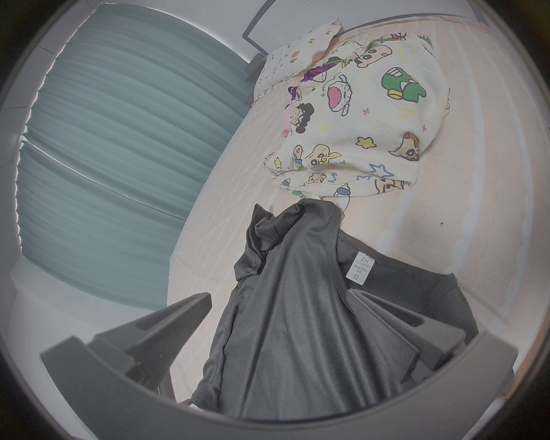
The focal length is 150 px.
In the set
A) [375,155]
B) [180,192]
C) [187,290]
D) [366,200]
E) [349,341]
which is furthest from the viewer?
[180,192]

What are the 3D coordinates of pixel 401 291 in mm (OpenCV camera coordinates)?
(122, 69, 106)

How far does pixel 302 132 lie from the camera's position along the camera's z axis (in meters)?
0.194

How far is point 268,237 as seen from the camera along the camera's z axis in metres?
0.242

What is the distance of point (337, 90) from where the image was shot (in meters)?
0.136

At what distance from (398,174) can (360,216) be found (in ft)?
0.219

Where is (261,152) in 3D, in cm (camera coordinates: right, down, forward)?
(-4.1, -21.8, 45.4)

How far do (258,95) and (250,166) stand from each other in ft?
2.700

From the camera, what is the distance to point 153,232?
1295 millimetres

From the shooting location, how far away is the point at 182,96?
928mm

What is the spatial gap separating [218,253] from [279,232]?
26.2cm

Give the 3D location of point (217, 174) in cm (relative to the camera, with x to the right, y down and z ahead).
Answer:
(-34.1, -26.9, 83.1)

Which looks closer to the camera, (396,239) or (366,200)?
(396,239)

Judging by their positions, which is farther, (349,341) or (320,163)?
(320,163)

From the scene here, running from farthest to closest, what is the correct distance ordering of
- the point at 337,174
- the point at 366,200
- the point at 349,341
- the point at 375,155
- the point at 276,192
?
1. the point at 276,192
2. the point at 337,174
3. the point at 366,200
4. the point at 375,155
5. the point at 349,341

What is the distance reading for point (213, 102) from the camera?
1089mm

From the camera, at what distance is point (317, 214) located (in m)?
0.201

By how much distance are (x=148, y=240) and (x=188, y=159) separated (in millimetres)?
958

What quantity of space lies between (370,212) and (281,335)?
20.1 centimetres

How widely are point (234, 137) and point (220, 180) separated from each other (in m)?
0.436

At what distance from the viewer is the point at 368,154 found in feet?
0.476

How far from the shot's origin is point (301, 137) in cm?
19.7

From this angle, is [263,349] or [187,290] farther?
[187,290]
